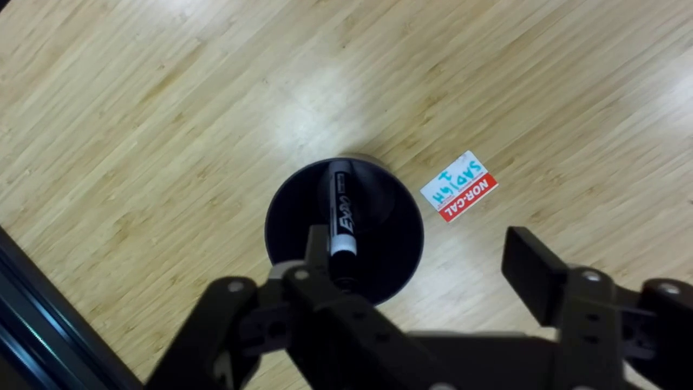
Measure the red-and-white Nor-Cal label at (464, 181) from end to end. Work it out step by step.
Real span ≈ 5.1 cm
Edge pixels: (434, 207), (483, 166)
Span in the image = √((483 − 434)² + (207 − 166)²) = 64 px
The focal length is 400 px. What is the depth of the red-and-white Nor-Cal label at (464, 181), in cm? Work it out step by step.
Depth = focal length × real span / span in the image = 400 × 5.1 / 64 = 31.9 cm
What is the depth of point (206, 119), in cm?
32.7
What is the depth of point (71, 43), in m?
0.324
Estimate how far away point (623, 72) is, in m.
0.294
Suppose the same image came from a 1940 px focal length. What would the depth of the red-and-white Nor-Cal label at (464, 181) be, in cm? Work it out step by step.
Depth = focal length × real span / span in the image = 1940 × 5.1 / 64 = 154.6 cm
